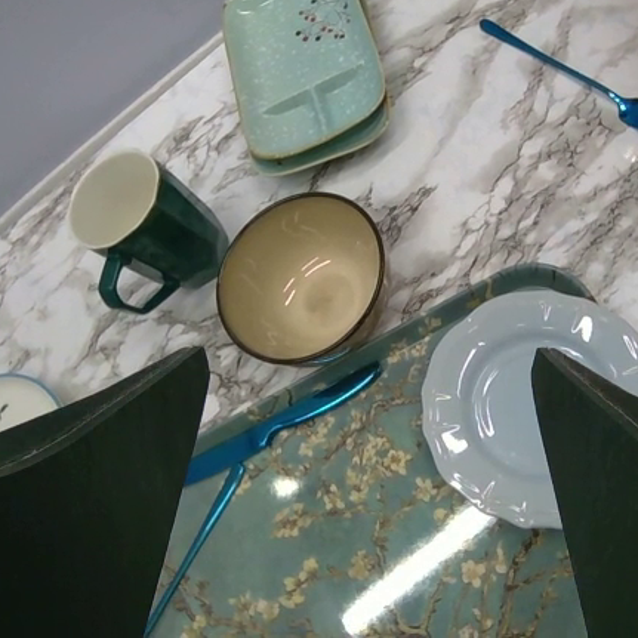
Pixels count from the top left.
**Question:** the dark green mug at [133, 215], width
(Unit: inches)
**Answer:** 3.4 in

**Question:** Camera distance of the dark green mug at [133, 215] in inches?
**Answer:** 16.5 in

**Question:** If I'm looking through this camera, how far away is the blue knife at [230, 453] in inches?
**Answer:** 17.1 in

